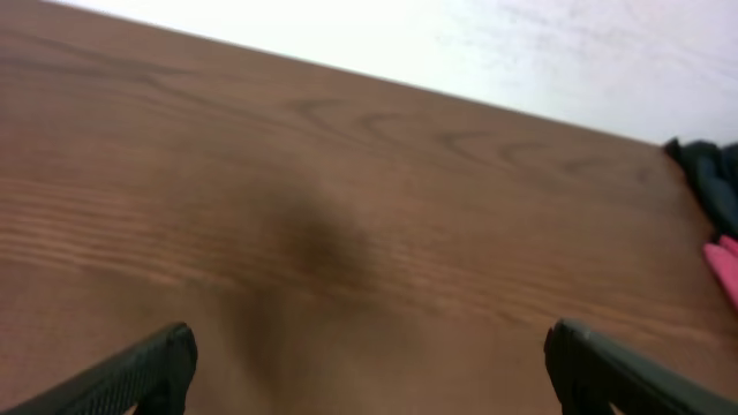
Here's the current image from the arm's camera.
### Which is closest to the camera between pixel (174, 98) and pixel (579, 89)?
Between pixel (174, 98) and pixel (579, 89), the one more in the foreground is pixel (174, 98).

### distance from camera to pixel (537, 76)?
Relative to the camera, pixel (537, 76) sits at a depth of 54.3 cm.

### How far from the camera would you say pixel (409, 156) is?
The camera is separated from pixel (409, 156) by 48.0 cm.

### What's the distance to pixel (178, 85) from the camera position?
In camera coordinates, pixel (178, 85) has a depth of 44.9 cm.

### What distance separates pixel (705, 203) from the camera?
In this image, the depth of pixel (705, 203) is roughly 56.7 cm.

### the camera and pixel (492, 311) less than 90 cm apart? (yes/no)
yes

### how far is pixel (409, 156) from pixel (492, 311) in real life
Going straight from pixel (492, 311) to pixel (409, 156) covers 21.2 cm.

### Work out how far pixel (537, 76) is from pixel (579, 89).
From pixel (537, 76) to pixel (579, 89) it is 7.2 cm.

